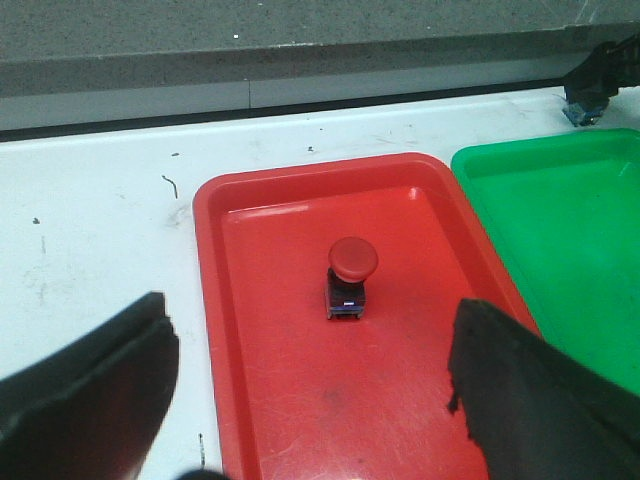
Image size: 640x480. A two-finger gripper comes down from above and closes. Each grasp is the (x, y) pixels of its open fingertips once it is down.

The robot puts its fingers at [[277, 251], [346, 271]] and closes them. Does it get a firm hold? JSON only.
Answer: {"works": false, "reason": "finger_hits_object"}

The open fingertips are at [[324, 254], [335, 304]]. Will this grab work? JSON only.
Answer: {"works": true}

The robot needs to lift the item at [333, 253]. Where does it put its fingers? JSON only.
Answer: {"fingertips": [[313, 267], [385, 285]]}

